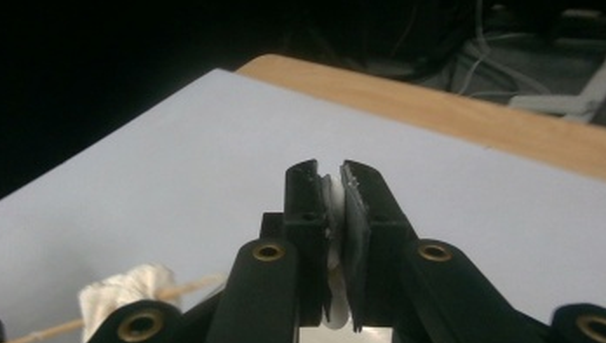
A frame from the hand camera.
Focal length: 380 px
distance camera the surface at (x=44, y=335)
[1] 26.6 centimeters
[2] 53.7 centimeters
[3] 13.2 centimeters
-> [1] 26.6 centimeters
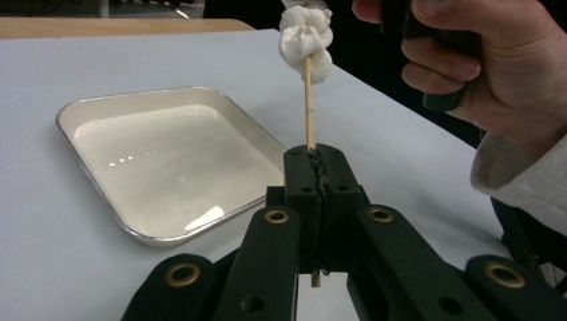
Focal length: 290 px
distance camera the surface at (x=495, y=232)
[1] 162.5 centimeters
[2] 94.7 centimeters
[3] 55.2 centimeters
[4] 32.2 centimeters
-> [4] 32.2 centimeters
